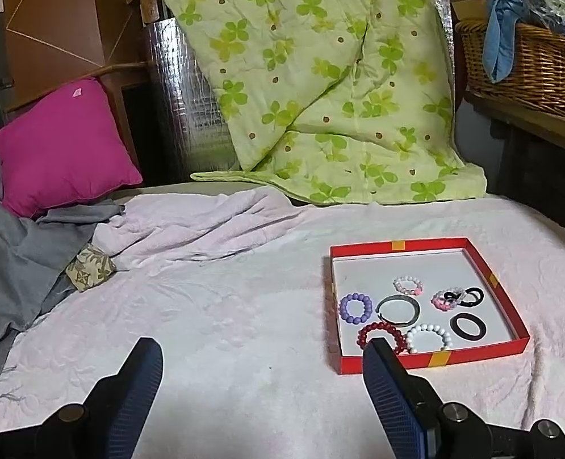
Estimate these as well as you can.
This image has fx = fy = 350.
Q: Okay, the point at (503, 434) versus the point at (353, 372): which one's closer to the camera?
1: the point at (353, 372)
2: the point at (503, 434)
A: 2: the point at (503, 434)
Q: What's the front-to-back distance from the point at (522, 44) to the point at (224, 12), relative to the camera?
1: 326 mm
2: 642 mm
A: 1: 326 mm
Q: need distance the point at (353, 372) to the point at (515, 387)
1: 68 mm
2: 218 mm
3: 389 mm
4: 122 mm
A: 2: 218 mm
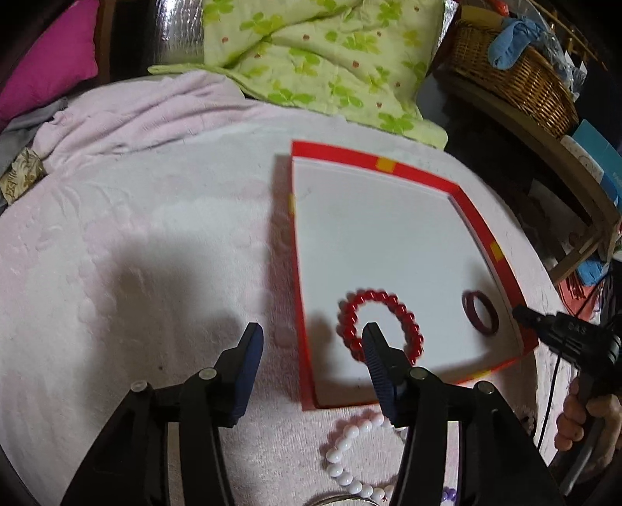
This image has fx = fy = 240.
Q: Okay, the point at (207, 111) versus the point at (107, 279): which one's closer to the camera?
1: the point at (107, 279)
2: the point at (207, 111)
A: 1: the point at (107, 279)
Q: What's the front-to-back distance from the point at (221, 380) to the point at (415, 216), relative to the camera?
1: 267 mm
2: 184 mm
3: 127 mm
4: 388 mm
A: 2: 184 mm
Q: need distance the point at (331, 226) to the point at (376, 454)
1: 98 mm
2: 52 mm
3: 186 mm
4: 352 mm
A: 3: 186 mm
